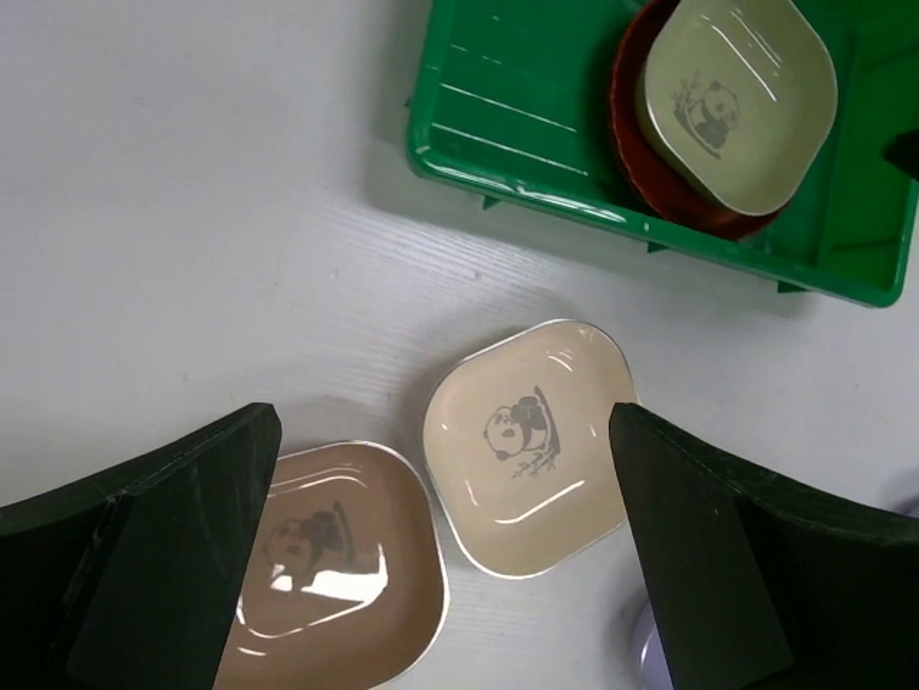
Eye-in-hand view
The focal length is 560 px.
left or right to line up w/ the cream plate near (532, 447)?
Answer: To line up with the cream plate near (532, 447), the gripper must shift right.
Say how far the tool tip is from the pinkish-brown plate near (323, 577). [millimetres] No need to be exact.
Answer: The Euclidean distance from the gripper fingertips to the pinkish-brown plate near (323, 577) is 230 mm.
Forward distance along the gripper's axis, fingertips to the cream plate near (532, 447)? [millimetres] No need to be exact.
Answer: The remaining forward travel before the fingers are even with the cream plate near (532, 447) is 105 mm.
